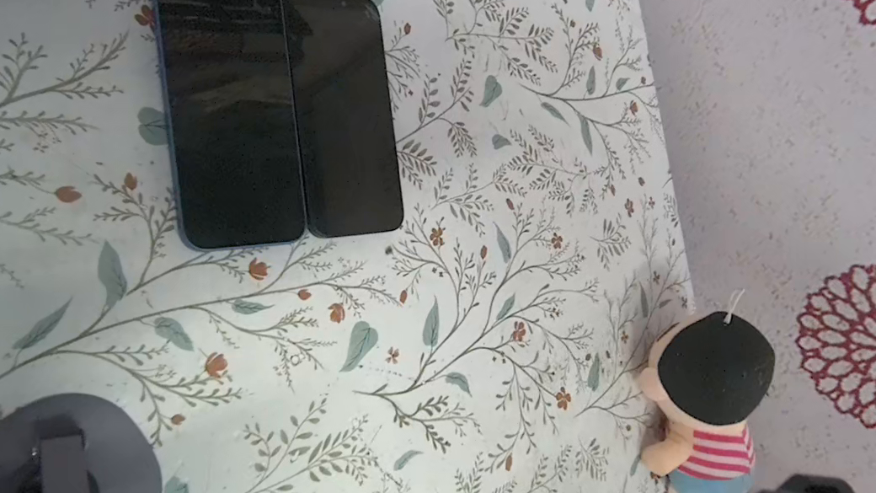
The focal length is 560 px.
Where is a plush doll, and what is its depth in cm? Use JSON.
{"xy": [707, 376], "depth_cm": 51.6}
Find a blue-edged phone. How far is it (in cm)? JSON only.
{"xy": [218, 8], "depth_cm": 31.2}
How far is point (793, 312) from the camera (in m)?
0.639
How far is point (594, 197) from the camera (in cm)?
54.2
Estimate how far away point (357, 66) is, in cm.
36.8
